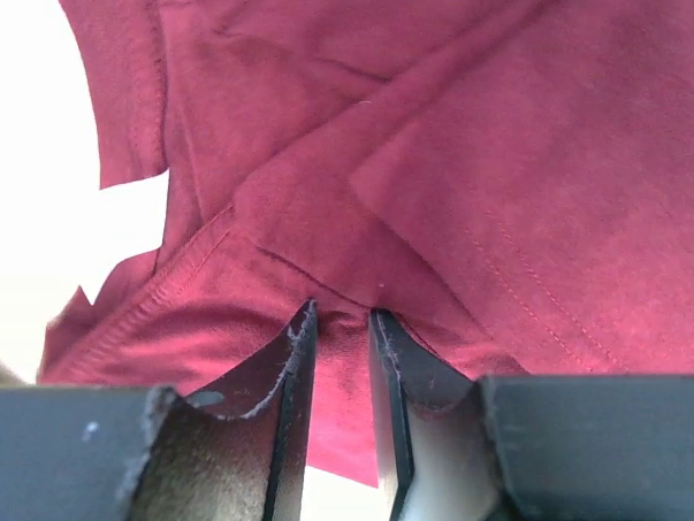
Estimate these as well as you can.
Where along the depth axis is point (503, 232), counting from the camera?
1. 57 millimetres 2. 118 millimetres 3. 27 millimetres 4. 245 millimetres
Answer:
2
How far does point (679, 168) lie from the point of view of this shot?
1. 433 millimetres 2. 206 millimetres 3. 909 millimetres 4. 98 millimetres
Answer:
4
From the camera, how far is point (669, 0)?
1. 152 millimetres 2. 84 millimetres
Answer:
2
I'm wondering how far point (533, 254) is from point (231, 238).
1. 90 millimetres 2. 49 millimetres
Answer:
1
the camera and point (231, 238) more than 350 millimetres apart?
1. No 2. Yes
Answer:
1
